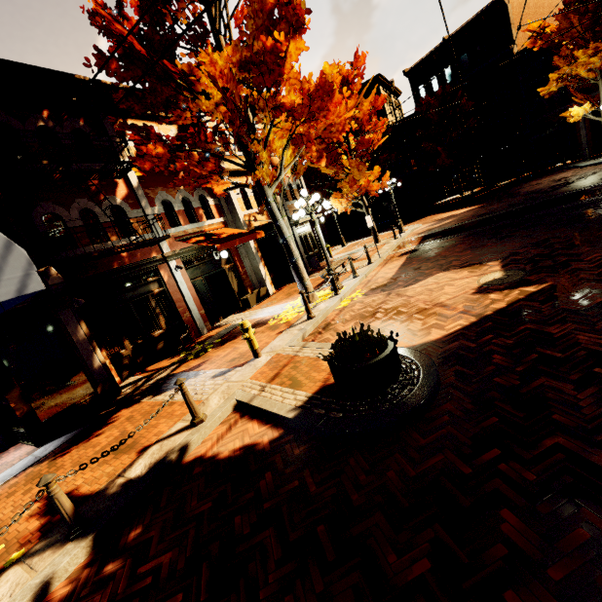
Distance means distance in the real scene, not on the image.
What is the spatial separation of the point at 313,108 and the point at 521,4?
32695 millimetres

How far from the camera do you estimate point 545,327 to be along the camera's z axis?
4.67 metres

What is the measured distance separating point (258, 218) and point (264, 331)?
843 cm

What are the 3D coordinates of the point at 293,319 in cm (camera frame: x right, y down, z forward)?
(-22, 59, 970)

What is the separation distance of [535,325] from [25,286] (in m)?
7.49

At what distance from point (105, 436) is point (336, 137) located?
10225mm

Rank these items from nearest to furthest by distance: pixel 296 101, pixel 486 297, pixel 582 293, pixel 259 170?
pixel 582 293 → pixel 486 297 → pixel 296 101 → pixel 259 170

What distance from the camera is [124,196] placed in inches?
433

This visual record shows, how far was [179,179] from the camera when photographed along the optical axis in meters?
10.5

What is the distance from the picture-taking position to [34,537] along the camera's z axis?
4144 millimetres

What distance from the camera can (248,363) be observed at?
24.2 ft

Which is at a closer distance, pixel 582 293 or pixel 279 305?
pixel 582 293

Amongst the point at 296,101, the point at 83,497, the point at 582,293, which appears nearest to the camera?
the point at 83,497

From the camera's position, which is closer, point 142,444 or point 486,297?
point 142,444

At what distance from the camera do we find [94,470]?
5.25 metres

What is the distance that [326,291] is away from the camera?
38.3 ft

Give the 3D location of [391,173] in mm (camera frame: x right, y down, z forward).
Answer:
(10814, -15249, 37333)

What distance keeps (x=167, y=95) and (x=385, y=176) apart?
1308 centimetres

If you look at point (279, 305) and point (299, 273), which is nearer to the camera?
point (299, 273)

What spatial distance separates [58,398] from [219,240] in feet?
23.8

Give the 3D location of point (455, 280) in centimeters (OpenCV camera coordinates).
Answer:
(409, -56, 821)

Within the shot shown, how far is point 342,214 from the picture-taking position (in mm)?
41847

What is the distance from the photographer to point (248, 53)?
7.24 m
